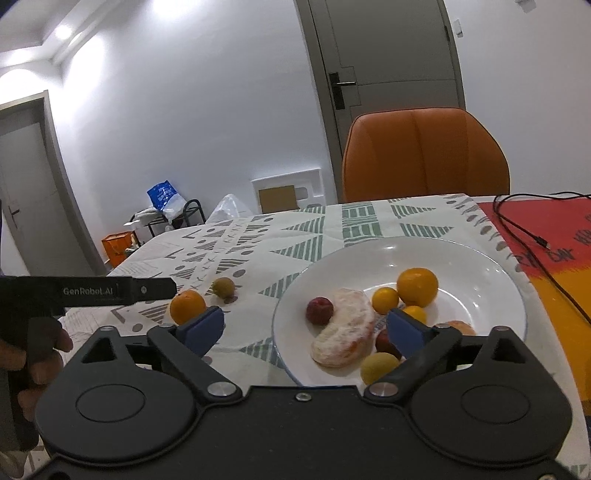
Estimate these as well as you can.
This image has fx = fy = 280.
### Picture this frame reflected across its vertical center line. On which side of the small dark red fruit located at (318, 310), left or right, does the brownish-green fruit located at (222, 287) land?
right

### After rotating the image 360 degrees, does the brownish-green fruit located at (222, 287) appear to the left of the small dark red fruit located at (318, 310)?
yes

